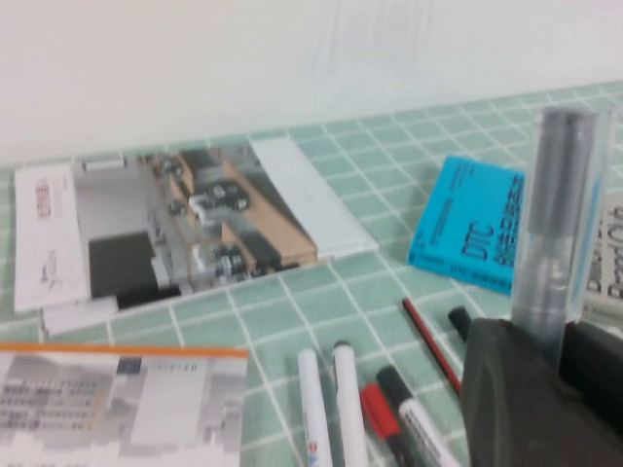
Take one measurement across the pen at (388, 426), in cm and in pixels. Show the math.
True size ≈ 1.6 cm
Endpoints: (376, 432), (397, 422)
Apparent size = √((397 - 376)² + (432 - 422)²) = 23 px
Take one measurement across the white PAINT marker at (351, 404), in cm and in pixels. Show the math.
True size ≈ 1.6 cm
Endpoints: (337, 406), (360, 403)
Apparent size = √((360 - 337)² + (406 - 403)²) = 23 px
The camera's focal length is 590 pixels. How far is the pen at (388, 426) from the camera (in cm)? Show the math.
Distance from the camera = focal length · true size / apparent size = 590 · 1.6 / 23 = 41.0 cm
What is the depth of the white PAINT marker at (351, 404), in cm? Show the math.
Distance from the camera = focal length · true size / apparent size = 590 · 1.6 / 23 = 41.0 cm
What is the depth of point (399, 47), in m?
0.680
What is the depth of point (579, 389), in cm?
9.7
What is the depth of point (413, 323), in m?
0.476
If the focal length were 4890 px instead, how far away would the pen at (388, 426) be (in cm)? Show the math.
Distance from the camera = focal length · true size / apparent size = 4890 · 1.6 / 23 = 340.2 cm
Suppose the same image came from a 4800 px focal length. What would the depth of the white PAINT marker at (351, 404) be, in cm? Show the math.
Distance from the camera = focal length · true size / apparent size = 4800 · 1.6 / 23 = 333.9 cm
